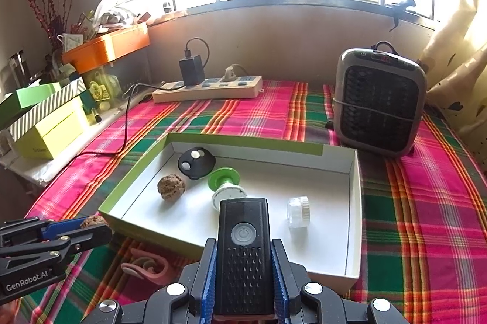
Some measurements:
Input: Check whether the black remote at pixel (244, 254) measures more than 6 centimeters from side to side. (yes/no)
Output: No.
Input: What's the depth of the black remote at pixel (244, 254) in this frame?
Output: 10.7 centimeters.
Input: The black remote at pixel (244, 254) to the grey heater at pixel (377, 103), how far?
Output: 23.4 centimeters.
